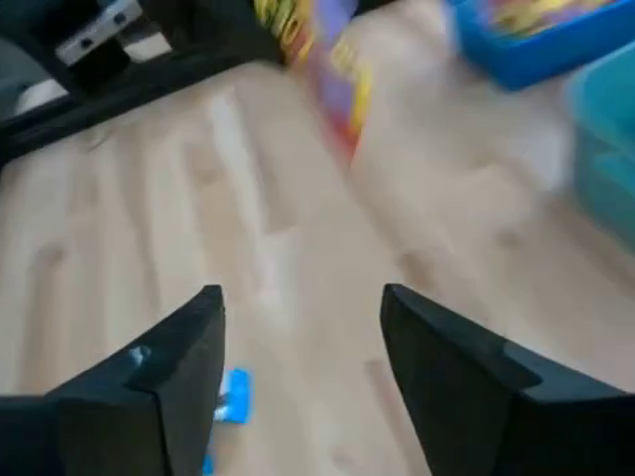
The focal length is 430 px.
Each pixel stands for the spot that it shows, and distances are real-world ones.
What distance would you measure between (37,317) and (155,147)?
21.4 cm

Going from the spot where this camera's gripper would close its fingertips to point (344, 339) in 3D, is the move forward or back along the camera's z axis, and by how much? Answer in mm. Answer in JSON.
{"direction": "forward", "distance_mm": 180}

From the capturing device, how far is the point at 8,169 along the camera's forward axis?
50.1cm

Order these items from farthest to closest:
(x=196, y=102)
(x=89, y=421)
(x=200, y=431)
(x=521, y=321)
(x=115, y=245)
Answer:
(x=196, y=102) → (x=115, y=245) → (x=521, y=321) → (x=200, y=431) → (x=89, y=421)

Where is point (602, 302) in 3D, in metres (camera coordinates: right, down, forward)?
(0.170, 0.038, 0.275)

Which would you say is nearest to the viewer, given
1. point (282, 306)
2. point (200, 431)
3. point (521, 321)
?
point (200, 431)

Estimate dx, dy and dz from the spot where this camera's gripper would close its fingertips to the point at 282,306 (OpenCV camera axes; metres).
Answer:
(-0.026, 0.031, 0.204)

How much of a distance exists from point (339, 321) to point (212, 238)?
0.138 metres

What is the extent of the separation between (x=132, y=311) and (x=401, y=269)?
212mm

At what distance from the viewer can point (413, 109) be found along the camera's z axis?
412 mm

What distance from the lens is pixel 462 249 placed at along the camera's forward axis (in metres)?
0.314

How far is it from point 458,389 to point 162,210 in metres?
0.369

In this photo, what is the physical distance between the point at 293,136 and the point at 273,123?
0.035 meters

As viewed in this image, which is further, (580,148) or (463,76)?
(463,76)

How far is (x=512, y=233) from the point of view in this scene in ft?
1.031

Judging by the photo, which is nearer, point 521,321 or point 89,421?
point 89,421

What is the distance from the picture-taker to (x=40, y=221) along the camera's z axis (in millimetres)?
427

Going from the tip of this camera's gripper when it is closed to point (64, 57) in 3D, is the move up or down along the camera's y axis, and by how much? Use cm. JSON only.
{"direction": "up", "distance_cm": 10.7}

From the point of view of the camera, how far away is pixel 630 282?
0.917ft

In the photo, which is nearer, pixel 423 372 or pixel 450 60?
pixel 423 372

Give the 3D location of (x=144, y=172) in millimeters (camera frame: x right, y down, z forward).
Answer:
(-183, -69, 440)

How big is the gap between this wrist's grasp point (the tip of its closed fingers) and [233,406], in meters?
0.188

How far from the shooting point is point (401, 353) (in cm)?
9.7

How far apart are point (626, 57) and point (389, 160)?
0.547 feet

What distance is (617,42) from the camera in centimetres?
39.2

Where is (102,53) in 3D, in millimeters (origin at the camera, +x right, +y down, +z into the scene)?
(-113, -97, 215)

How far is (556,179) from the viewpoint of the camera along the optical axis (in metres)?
0.335
